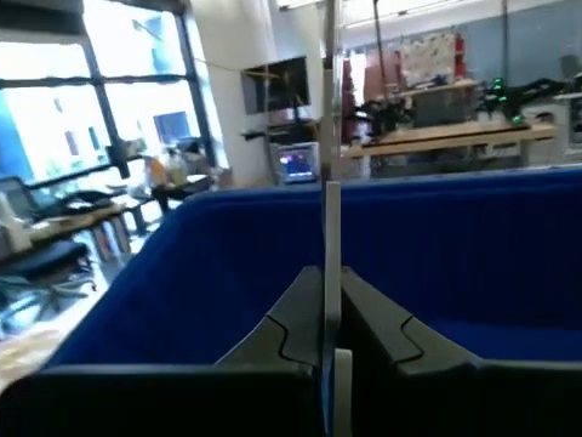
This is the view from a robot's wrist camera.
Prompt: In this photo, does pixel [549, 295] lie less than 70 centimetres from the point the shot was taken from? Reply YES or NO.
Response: YES.

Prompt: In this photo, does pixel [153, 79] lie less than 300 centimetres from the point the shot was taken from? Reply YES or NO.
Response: NO.

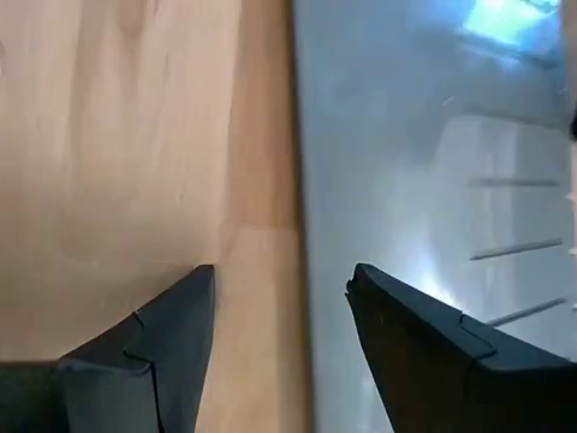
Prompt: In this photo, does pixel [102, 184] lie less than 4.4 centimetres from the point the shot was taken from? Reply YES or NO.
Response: NO.

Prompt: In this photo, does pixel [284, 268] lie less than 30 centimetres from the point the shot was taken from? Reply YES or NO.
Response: YES.

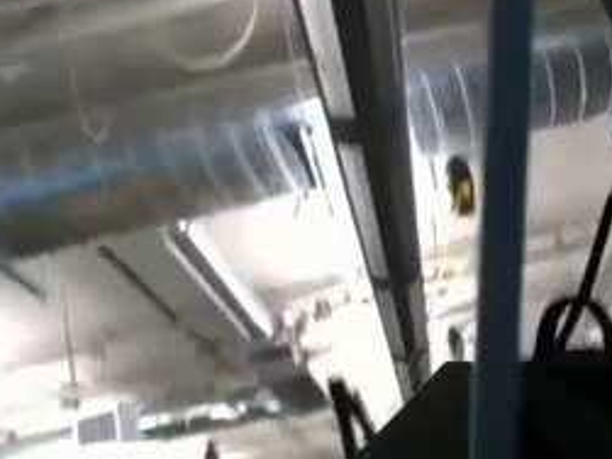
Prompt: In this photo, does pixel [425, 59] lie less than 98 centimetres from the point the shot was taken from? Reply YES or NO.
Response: NO.

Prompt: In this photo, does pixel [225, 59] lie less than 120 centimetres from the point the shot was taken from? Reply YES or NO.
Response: NO.

